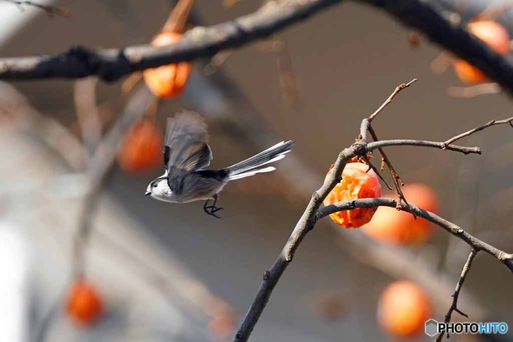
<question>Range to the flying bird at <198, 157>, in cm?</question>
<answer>51.6 cm</answer>
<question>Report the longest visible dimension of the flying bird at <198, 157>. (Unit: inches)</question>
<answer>5.3 in</answer>
